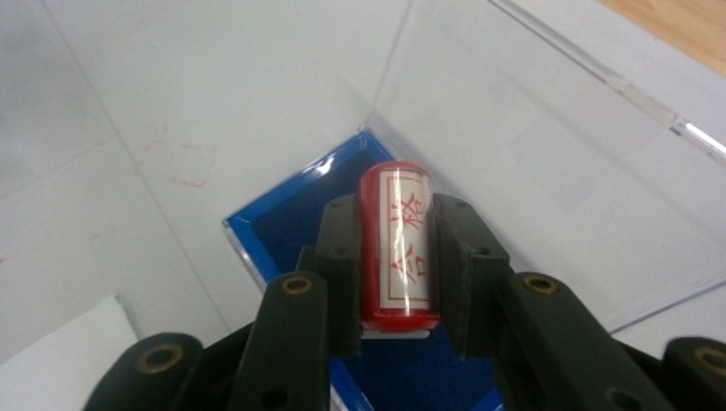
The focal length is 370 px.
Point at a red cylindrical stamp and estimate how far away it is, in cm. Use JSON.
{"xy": [399, 310], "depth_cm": 8.5}
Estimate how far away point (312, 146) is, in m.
0.21
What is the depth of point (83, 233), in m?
0.19
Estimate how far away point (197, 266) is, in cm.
18.1
